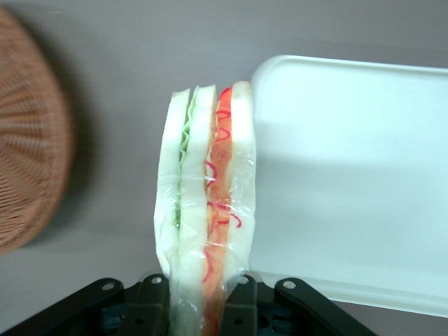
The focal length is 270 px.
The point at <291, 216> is 0.000 meters above the table.
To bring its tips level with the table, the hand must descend 0.155 meters.
